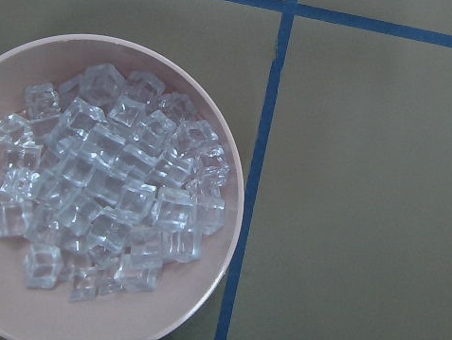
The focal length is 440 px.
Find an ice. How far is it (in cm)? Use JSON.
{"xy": [42, 100], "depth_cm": 32.1}
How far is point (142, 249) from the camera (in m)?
0.319
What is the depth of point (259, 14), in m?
0.370
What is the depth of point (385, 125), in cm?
37.2
